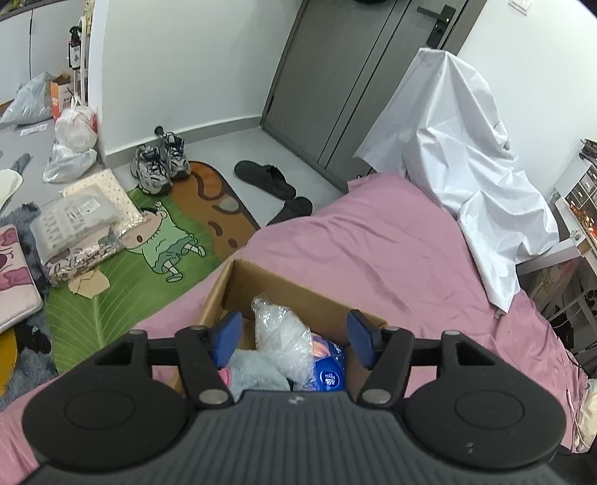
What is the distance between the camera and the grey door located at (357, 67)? Around 101.1 cm.
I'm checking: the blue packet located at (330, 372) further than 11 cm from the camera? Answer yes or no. Yes
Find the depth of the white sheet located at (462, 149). 63.9 cm, roughly.
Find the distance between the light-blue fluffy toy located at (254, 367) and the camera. It's roughly 18.5 cm from the lens.
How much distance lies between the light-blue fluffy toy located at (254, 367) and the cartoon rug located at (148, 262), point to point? Around 71.7 cm.
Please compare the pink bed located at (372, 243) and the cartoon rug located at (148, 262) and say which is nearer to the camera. It's the pink bed.
